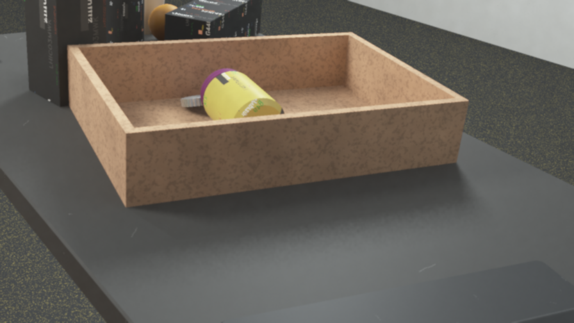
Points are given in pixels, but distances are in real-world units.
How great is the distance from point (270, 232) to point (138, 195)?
0.129 meters

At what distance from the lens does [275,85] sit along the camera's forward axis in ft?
3.372

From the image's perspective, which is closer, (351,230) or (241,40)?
(351,230)

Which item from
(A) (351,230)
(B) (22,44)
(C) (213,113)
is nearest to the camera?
(A) (351,230)

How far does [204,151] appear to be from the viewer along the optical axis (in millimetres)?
730

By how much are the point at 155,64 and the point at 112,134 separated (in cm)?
22.6

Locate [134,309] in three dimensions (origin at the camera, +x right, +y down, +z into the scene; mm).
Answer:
(-115, 111, 582)

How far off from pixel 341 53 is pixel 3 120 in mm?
443

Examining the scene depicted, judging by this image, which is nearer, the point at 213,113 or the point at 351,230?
the point at 351,230

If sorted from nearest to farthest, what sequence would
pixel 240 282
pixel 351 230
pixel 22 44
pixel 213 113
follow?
1. pixel 240 282
2. pixel 351 230
3. pixel 213 113
4. pixel 22 44

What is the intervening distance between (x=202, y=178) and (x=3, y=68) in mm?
429

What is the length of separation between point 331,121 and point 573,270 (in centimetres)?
26.6

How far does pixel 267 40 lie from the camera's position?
994 millimetres

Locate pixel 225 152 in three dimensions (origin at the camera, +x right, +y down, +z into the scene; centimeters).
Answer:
(-5.8, -0.9, 74.1)

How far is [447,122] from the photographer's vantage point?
2.780 feet

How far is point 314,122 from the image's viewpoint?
0.771m

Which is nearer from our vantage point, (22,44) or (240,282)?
(240,282)

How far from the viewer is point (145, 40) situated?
1190mm

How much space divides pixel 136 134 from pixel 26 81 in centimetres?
36.2

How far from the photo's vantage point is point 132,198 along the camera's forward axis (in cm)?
71.8

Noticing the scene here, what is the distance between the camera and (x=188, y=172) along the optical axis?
0.732 metres

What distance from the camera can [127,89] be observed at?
939 mm

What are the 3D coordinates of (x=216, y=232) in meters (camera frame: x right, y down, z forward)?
(-0.063, 0.063, 0.694)
